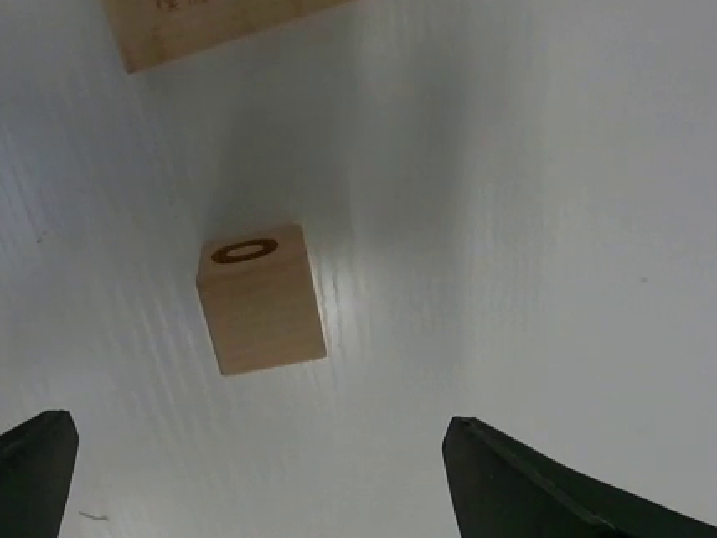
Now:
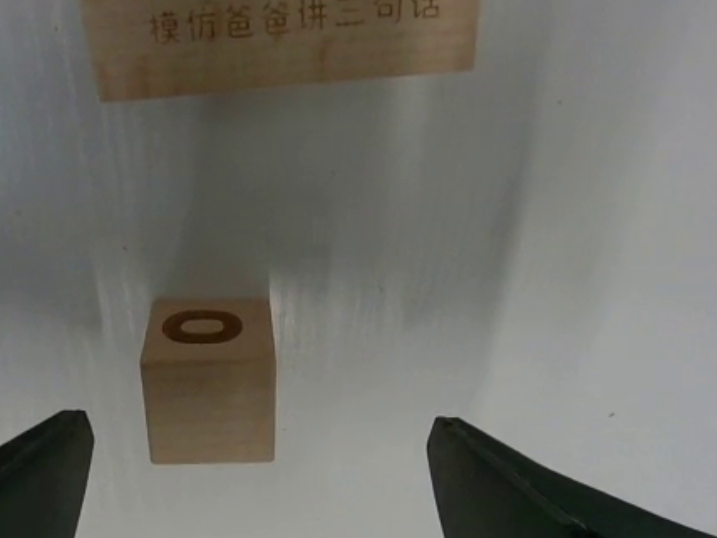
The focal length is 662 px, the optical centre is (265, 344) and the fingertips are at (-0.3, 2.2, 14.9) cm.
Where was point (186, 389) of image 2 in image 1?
[238, 301]
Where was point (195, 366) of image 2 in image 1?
[241, 278]
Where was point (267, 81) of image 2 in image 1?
[256, 25]
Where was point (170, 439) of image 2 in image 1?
[234, 351]
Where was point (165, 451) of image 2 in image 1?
[231, 363]
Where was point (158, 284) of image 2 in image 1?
[204, 225]
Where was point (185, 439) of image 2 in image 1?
[247, 349]
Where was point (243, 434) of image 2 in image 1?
[296, 335]
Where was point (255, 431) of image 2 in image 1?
[305, 330]
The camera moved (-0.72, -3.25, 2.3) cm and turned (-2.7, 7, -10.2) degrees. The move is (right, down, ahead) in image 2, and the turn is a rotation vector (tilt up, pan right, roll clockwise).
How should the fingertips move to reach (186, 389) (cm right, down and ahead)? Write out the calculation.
Same point in image 1: (238, 301)
Lens distortion: small
Without the rotation = (238, 301) rotated by (2.7, -7, 10.2) degrees = (167, 258)
Parallax in y = 258 - 389 = -131 px
Pixels from centre = 258 - 344 = -86 px
Depth = (focal length * move down - pixels from centre * move ahead) / parallax = (662 * (-3.25) - (-86) * 2.3) / (-131) = (-2151.5 - (-197.8)) / (-131) = -1953.7 / (-131) = 14.9 cm
Right of the camera = (x - centre x) * depth / focal length = (186 - 265) * 14.9 / 662 = -1.8 cm
Down from the camera = (y - centre y) * depth / focal length = (389 - 344) * 14.9 / 662 = 1.0 cm
Offset = (right, down, depth) - fingertips = (-1.8, 1.0, 14.9) - (-0.3, 2.2, 14.9) = (-1.5, -1.2, 0.0) cm
Between the fingers? maybe
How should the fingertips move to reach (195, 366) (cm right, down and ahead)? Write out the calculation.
Same point in image 1: (241, 278)
Lens distortion: small
Without the rotation = (241, 278) rotated by (2.7, -7, 10.2) degrees = (174, 235)
Parallax in y = 235 - 366 = -131 px
Pixels from centre = 235 - 344 = -109 px
Depth = (focal length * move down - pixels from centre * move ahead) / parallax = (662 * (-3.25) - (-109) * 2.3) / (-131) = (-2151.5 - (-250.7)) / (-131) = -1900.8 / (-131) = 14.5 cm
Right of the camera = (x - centre x) * depth / focal length = (195 - 265) * 14.5 / 662 = -1.5 cm
Down from the camera = (y - centre y) * depth / focal length = (366 - 344) * 14.5 / 662 = 0.5 cm
Offset = (right, down, depth) - fingertips = (-1.5, 0.5, 14.5) - (-0.3, 2.2, 14.9) = (-1.2, -1.7, -0.4) cm
Between the fingers? maybe
